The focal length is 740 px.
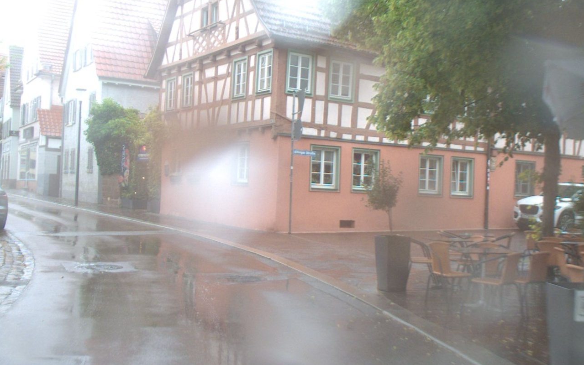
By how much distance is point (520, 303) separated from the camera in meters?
9.63

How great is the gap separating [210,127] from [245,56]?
3.05m

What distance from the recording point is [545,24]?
1128cm

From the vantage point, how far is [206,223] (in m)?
24.0

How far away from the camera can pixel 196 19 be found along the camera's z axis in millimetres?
25921

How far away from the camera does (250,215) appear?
22644mm

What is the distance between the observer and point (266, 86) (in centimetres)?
2198

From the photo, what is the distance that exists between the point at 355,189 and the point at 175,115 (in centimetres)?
783

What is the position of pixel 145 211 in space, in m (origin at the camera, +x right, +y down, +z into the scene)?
(-5.94, 1.12, 29.88)

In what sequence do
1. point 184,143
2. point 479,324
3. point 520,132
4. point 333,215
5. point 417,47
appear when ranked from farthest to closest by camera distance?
1. point 184,143
2. point 333,215
3. point 520,132
4. point 417,47
5. point 479,324

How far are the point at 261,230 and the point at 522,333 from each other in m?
14.6

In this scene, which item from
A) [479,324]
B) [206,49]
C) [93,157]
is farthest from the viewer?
[93,157]

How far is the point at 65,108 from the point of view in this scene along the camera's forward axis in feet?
136

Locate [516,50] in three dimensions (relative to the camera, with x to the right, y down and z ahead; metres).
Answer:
(3.68, -2.06, 12.10)

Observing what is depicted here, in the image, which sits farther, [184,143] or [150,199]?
[150,199]

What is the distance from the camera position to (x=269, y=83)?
71.9 ft

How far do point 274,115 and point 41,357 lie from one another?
610 inches

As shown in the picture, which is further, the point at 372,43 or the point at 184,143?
the point at 184,143

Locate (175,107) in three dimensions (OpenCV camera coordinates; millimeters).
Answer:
(-4369, -2665, 27647)

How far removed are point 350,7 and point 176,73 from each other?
14471 millimetres

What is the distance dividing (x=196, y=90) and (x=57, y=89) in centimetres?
2559

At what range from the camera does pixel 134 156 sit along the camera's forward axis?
107 feet

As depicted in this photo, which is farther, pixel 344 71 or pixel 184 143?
pixel 184 143
